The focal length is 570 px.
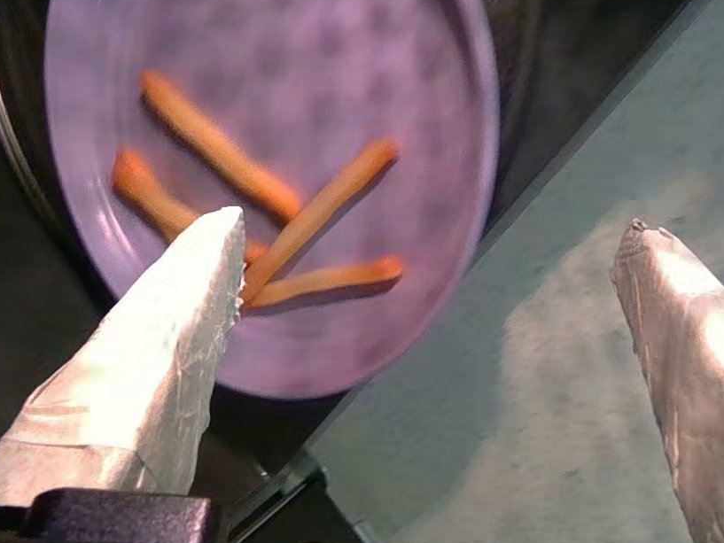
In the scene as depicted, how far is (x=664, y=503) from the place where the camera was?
0.781 feet

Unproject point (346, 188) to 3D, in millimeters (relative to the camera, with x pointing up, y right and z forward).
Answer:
(30, -5, 209)

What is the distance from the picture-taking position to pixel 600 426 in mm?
245

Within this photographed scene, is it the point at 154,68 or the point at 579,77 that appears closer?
the point at 579,77

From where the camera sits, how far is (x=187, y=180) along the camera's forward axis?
247 mm

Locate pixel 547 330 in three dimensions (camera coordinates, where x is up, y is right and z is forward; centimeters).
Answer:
(-2.6, 8.1, 24.7)

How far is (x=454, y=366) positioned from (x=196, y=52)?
178 mm

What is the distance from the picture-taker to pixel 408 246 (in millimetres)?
204

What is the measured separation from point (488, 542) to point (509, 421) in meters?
0.069

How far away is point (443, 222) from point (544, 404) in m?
0.112

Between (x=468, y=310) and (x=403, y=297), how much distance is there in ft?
0.216

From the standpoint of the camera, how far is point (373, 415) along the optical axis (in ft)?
0.992

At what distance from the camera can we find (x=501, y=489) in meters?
0.274

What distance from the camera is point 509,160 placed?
0.641ft

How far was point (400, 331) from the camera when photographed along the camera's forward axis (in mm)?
205

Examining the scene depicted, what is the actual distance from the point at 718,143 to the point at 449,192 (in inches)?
4.02

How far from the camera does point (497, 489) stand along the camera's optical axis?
0.276 meters

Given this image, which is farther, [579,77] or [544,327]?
[544,327]

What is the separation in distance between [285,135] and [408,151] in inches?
2.01

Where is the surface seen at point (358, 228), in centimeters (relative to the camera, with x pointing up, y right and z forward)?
(1.6, -0.1, 21.5)
